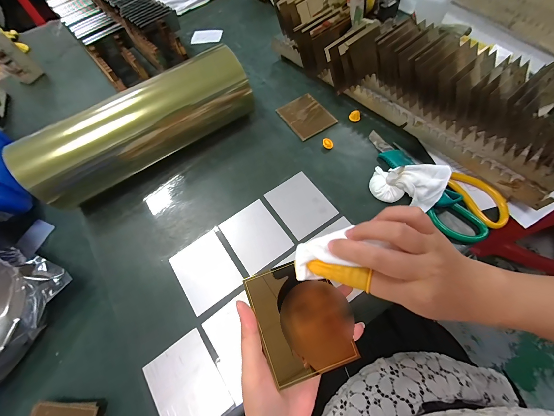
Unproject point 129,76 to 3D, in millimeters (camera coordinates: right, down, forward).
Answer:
(-371, -332, 594)

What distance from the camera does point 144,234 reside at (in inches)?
14.87

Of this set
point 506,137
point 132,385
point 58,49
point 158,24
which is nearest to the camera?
point 132,385

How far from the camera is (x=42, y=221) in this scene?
41.5 cm

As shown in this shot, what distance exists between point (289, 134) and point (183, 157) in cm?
21.6

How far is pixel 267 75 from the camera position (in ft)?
1.738

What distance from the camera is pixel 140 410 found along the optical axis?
0.927 ft

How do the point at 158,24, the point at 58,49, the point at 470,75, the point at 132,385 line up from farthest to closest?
the point at 58,49
the point at 158,24
the point at 470,75
the point at 132,385

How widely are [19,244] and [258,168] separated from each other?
405 mm

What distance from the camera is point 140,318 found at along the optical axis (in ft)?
1.078

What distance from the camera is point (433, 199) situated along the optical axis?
33.9 centimetres

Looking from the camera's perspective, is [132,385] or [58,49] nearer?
[132,385]

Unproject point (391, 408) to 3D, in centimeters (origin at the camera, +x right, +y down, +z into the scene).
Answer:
(15.0, 26.2, 30.9)

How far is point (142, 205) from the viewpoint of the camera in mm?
407

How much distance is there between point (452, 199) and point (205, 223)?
1.228 feet

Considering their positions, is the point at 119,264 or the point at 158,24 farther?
the point at 158,24

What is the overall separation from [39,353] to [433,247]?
1.629ft

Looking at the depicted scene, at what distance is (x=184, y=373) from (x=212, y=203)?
0.238 metres

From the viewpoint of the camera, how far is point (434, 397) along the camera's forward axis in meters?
0.309

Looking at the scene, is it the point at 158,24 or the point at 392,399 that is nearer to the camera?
the point at 392,399

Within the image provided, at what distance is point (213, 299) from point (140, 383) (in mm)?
126

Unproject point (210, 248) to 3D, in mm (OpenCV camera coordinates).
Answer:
(-103, 62, 367)

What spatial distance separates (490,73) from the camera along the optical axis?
35.9 cm
